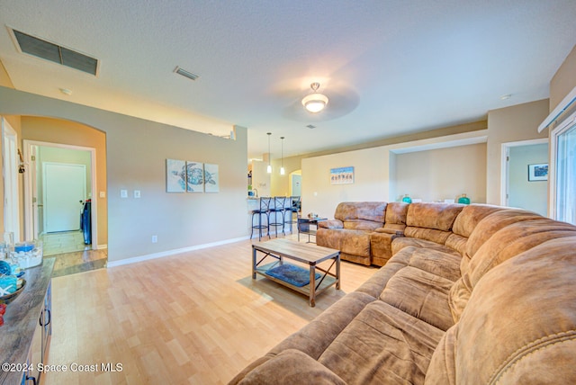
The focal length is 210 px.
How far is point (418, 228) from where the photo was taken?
10.4 ft

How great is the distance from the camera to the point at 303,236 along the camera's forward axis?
18.2 ft

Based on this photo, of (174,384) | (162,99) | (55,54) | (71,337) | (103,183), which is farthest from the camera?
(103,183)

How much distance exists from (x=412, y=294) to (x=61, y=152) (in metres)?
8.66

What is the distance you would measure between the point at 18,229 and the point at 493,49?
701 centimetres

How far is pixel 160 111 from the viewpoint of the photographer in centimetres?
407

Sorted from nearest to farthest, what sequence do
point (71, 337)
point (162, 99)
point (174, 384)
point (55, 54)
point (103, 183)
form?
point (174, 384) < point (71, 337) < point (55, 54) < point (162, 99) < point (103, 183)

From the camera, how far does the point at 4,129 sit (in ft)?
8.91

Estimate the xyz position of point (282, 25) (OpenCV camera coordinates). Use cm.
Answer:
(-6, -160, 201)

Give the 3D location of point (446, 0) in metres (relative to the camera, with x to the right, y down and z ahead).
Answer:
(1.33, -1.60, 1.75)

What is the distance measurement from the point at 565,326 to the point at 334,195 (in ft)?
21.8

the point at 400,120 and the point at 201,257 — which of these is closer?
the point at 201,257

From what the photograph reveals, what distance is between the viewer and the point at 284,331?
178cm

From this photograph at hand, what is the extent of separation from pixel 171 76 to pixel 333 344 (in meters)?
3.46

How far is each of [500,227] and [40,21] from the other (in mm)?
4304

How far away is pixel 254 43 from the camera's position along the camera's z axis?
2.24 meters

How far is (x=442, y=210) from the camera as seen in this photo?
3.07m

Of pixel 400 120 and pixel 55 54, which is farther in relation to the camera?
pixel 400 120

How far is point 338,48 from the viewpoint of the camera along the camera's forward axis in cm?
230

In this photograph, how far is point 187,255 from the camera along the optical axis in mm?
3924

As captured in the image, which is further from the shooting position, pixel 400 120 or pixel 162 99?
pixel 400 120

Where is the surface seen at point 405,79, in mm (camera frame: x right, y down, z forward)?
(1666, -1602, 2969)

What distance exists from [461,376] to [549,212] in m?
4.03
